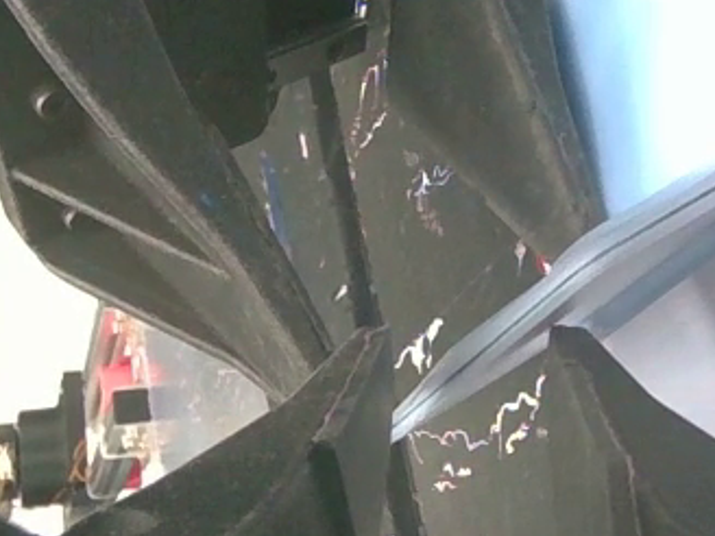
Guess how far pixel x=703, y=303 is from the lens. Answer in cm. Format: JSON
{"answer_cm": 16.8}

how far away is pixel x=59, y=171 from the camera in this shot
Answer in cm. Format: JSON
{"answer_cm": 18.2}

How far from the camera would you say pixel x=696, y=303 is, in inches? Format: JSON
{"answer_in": 6.7}

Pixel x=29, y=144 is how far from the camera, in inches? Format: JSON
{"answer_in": 7.1}

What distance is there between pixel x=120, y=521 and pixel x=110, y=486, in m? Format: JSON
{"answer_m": 1.010}

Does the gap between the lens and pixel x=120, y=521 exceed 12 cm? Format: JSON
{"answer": false}

